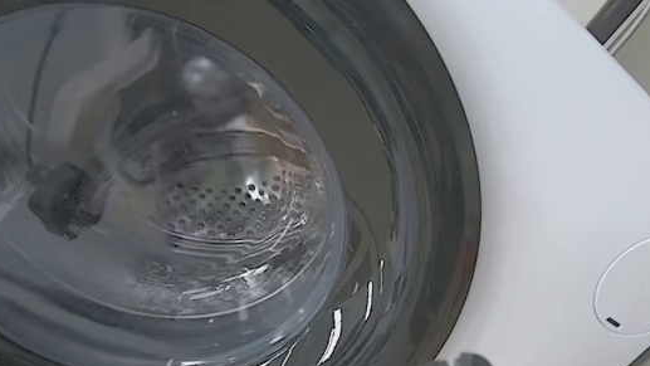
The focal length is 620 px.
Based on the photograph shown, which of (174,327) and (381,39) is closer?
(381,39)

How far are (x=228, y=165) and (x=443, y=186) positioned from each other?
0.543 feet

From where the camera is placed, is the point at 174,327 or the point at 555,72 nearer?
the point at 555,72

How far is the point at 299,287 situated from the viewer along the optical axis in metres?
0.516

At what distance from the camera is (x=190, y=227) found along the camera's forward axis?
20.30 inches

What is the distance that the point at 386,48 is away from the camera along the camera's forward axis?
37.8 centimetres

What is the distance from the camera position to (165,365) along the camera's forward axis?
1.799 feet

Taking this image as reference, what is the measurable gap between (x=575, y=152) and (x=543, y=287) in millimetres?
120

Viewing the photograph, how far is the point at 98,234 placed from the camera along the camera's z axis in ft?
1.709

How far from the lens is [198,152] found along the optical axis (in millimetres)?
486

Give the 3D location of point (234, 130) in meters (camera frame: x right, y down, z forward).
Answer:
(-0.062, -0.036, 0.475)

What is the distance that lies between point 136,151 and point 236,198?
0.077 meters

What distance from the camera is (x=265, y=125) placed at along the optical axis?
46.9cm

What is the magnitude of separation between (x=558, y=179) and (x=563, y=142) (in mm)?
28

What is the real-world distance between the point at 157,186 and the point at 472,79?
0.251 meters

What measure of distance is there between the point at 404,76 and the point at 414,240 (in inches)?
4.89

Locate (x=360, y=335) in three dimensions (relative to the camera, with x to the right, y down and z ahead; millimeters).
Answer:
(28, 123, 495)

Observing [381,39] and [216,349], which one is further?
[216,349]

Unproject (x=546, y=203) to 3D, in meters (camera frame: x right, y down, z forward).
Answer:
(0.163, 0.014, 0.441)

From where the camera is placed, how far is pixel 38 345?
53.5 centimetres

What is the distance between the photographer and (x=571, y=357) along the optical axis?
0.514m
